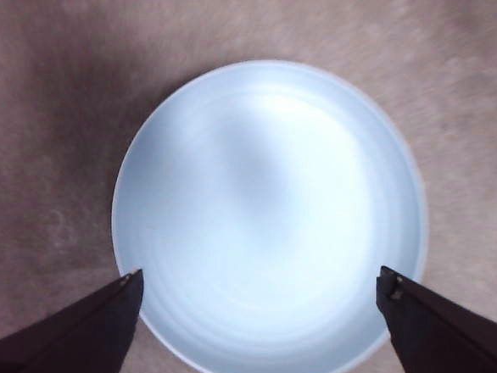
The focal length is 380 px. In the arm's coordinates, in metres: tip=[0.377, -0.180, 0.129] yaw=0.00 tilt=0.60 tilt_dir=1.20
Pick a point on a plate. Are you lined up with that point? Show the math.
Plate: at (268, 187)
Going straight down, the gripper lands at: (216, 281)
Error right in the image ≈ 0.034 m
Error up in the image ≈ 0.062 m
Image right, in the arm's axes = (cos(yaw), sin(yaw)) = (cos(0.00), sin(0.00)) = (1.000, 0.000)
Image up, in the arm's axes = (-sin(yaw), cos(yaw)) = (0.000, 1.000)
Move = error right * image right + error up * image up = 0.034 * (1.000, 0.000) + 0.062 * (0.000, 1.000) = (0.034, 0.062) m
Goal = tip + move = (0.377, -0.180) + (0.034, 0.062) = (0.411, -0.118) m
Distance to move = sqrt(0.034^2 + 0.062^2) = 0.071 m
Lined up (within 0.02 m)? 0.071 >= 0.02, so no
